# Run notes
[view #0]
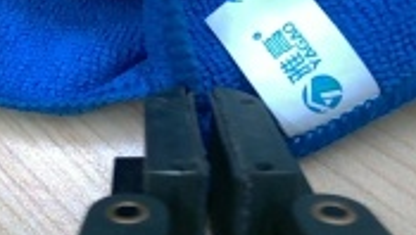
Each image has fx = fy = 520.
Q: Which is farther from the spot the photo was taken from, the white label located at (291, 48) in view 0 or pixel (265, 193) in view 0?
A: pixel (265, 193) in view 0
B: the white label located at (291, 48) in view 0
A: B: the white label located at (291, 48) in view 0
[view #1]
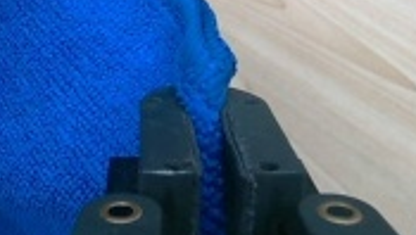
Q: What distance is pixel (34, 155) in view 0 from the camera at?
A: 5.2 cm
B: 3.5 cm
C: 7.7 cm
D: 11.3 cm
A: D: 11.3 cm
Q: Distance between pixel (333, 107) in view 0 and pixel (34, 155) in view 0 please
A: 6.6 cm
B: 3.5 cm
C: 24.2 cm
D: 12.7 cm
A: A: 6.6 cm
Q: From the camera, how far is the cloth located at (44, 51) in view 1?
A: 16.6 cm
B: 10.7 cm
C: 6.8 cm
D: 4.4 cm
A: B: 10.7 cm
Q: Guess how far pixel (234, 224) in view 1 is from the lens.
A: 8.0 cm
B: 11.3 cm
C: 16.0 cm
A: A: 8.0 cm
